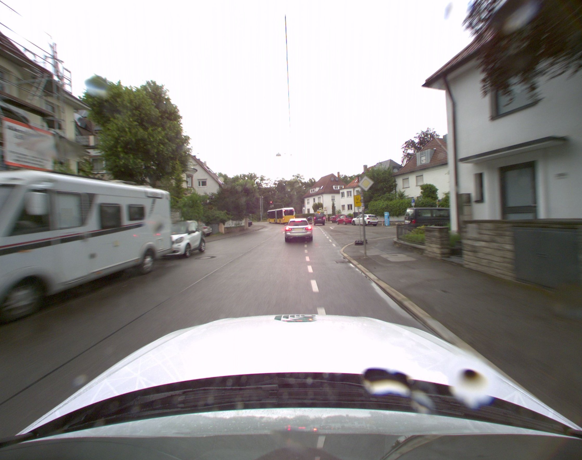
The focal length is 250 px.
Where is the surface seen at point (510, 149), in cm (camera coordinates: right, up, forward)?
(624, 228, 707)

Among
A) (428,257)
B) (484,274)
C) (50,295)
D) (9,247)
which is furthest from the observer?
(428,257)

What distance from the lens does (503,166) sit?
798 centimetres

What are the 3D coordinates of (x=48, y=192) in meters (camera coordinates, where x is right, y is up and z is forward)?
(-4.34, 0.66, 4.50)

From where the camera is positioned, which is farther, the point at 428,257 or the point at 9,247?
the point at 428,257

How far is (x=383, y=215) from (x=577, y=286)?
34.8m

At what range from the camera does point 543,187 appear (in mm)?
6921

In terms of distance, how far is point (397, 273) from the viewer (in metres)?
6.65

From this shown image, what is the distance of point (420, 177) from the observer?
36.3 meters

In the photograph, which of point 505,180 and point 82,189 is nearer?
point 82,189

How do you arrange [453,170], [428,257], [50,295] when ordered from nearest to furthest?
[50,295] → [428,257] → [453,170]

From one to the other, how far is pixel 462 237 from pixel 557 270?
249cm

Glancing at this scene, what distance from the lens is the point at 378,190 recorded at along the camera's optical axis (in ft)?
134

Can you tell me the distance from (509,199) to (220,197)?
28949 mm

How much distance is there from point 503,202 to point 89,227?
11569 mm

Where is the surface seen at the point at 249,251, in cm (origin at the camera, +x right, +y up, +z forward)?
(-201, -99, 1231)

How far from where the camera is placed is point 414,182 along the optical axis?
122ft

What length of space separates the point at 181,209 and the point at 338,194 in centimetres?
5520

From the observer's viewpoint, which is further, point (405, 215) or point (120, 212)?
point (405, 215)

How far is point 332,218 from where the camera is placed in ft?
168

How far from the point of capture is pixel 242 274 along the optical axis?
7.21 m

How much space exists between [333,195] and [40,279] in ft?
220

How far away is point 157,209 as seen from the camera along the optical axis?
8169mm
